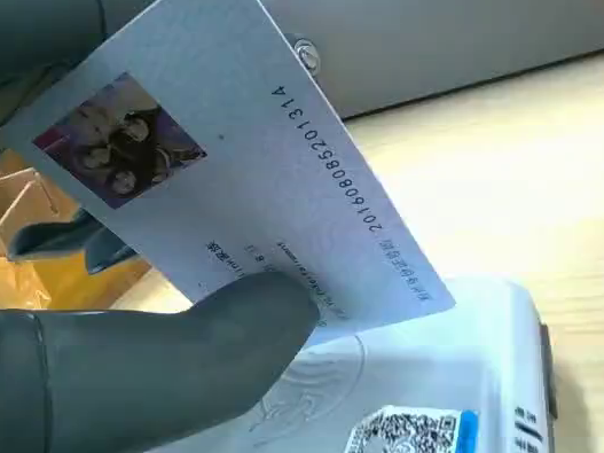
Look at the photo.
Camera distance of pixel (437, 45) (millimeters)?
404 mm.
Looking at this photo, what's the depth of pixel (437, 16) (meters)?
0.392 m.
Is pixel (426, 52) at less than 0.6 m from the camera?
Yes.
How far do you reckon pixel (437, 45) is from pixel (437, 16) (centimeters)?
2.2 cm.
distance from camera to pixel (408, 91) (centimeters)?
43.3 cm.
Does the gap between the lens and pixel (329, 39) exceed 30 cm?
Yes.
